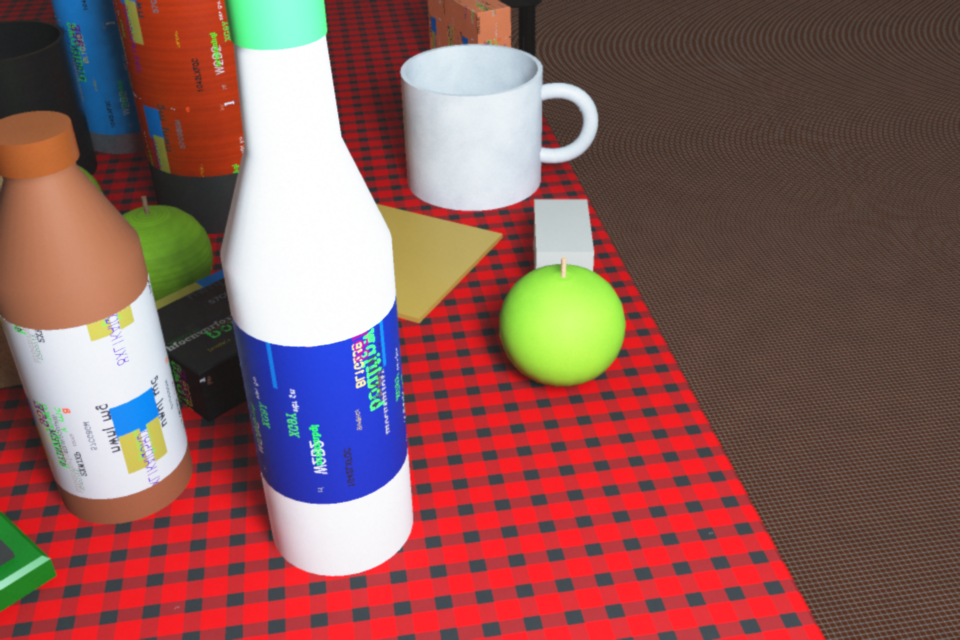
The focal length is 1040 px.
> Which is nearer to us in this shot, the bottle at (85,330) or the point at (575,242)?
The bottle at (85,330).
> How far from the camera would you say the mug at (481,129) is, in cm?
64.2 cm.
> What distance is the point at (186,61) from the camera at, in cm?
59.2 cm.
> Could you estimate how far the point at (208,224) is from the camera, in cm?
65.2 cm.
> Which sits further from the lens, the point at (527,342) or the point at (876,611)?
The point at (876,611).
